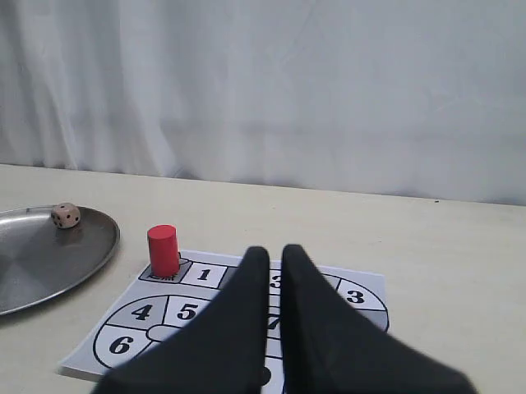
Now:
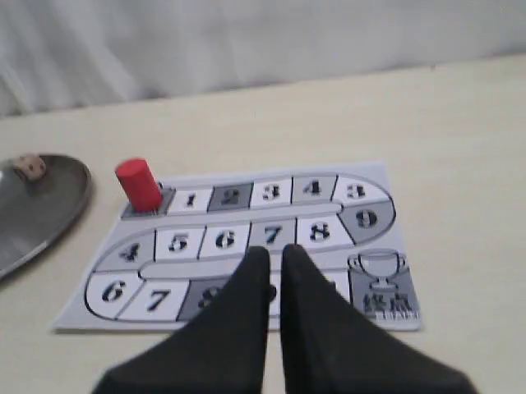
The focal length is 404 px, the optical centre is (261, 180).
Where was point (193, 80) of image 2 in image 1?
[225, 168]
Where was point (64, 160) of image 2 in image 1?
[98, 216]
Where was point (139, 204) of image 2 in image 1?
[158, 269]
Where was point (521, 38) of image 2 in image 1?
[519, 190]
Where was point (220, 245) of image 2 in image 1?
hidden
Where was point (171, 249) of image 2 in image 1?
[179, 316]
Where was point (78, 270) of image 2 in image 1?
[92, 318]
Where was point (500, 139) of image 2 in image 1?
[491, 276]
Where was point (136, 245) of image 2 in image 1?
[149, 306]
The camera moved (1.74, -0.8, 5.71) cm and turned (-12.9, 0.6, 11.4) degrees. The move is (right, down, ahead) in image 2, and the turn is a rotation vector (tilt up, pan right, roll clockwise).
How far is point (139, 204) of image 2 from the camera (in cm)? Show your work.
Same point in image 1: (158, 269)
Lens distortion: small
Corrected for the turn = (158, 269) rotated by (12.9, -0.6, -11.4) degrees = (167, 196)
Parallax in x = 167 − 139 = 28 px
Pixels from centre = 167 − 261 = -94 px
Depth = (focal length × move right − pixels from centre × move ahead) ÷ parallax = (404 × 1.74 − (-94) × 5.71) ÷ 28 = (702.96 − (-536.74)) ÷ 28 = 1239.7 ÷ 28 = 44.3 cm
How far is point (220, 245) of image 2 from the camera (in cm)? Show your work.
Same point in image 1: hidden, so can't triangulate
Depth ≈ 38.8 cm
